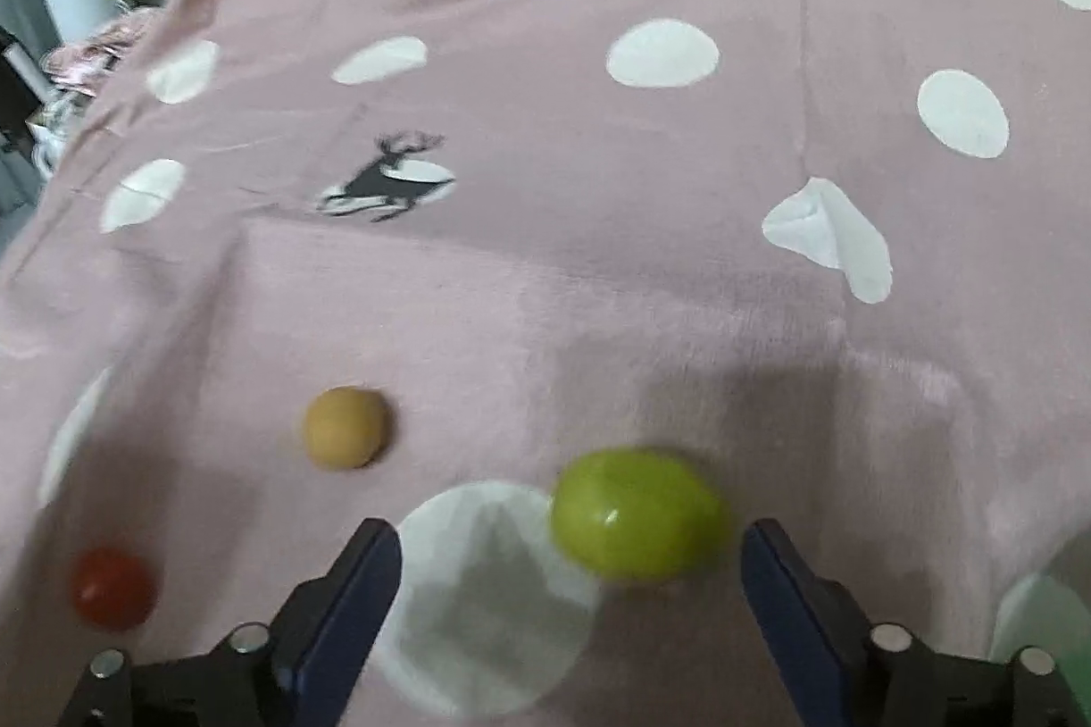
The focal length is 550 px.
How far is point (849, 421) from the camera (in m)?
0.15
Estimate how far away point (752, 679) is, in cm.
12.3
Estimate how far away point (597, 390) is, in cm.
16.6
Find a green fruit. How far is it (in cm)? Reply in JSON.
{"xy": [636, 525], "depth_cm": 12.6}
